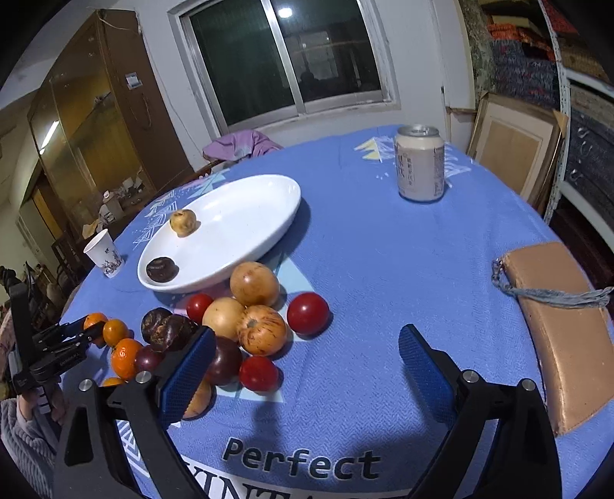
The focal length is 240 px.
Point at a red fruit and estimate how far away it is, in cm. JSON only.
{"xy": [307, 311], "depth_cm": 16.8}
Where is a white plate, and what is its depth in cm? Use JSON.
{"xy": [246, 215], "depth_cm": 34.6}
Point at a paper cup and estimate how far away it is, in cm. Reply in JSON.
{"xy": [109, 265], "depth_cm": 34.9}
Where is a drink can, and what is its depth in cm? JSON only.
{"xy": [418, 144], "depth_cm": 22.2}
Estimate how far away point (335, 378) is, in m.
0.15
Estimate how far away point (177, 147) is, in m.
1.23
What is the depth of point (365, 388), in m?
0.14
